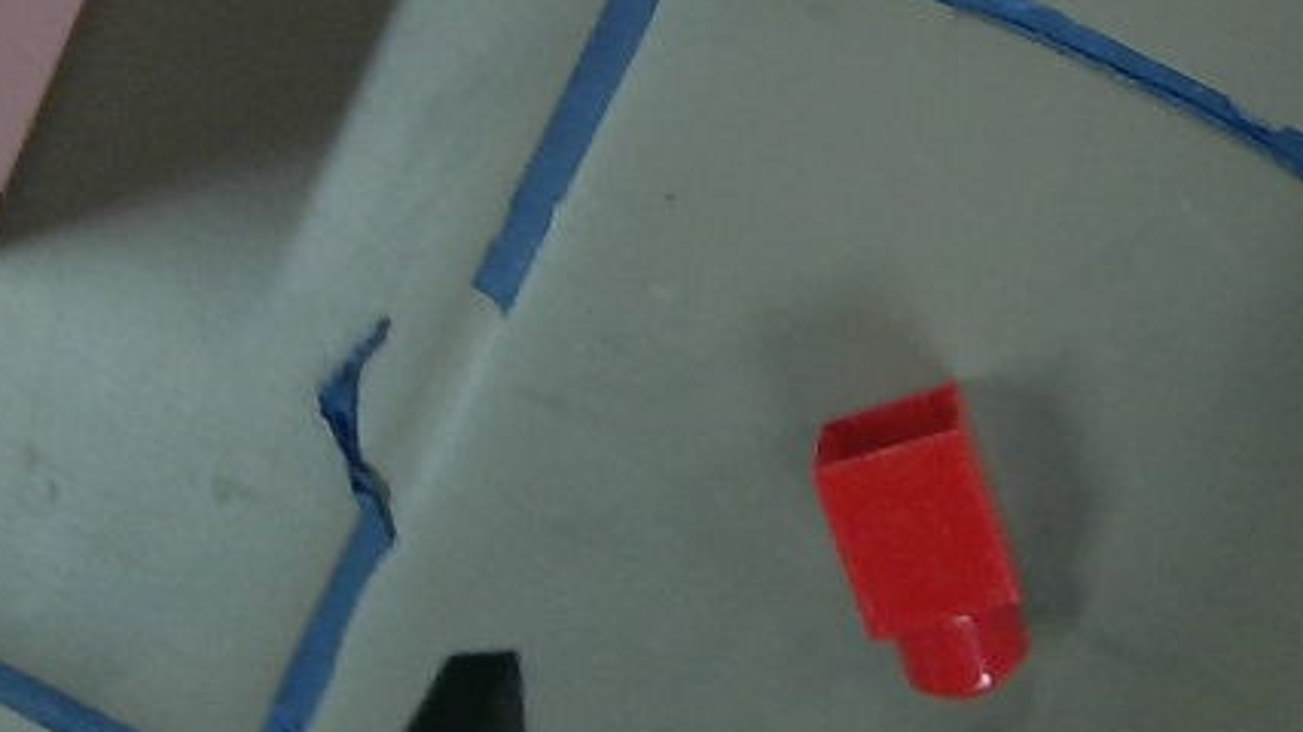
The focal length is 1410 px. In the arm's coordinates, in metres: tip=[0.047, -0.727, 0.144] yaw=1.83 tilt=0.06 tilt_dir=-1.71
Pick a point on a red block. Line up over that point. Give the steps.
Red block: pixel (901, 480)
Where the gripper would land: (942, 435)
Offset right in the image ≈ -0.008 m
Offset up in the image ≈ -0.009 m
Image right, in the arm's axes = (cos(yaw), sin(yaw)) = (cos(1.83), sin(1.83)) = (-0.256, 0.967)
Image up, in the arm's axes = (-sin(yaw), cos(yaw)) = (-0.967, -0.256)
Move = offset right · image right + offset up · image up = -0.008 · (-0.256, 0.967) + (-0.009) · (-0.967, -0.256) = (0.011, -0.005) m
New position = tip + move = (0.047, -0.727) + (0.011, -0.005) = (0.058, -0.732) m
Distance to move = √(0.011² + (-0.005)²) = 0.012 m
Lined up already (within 0.02 m)? 0.012 < 0.02, so yes
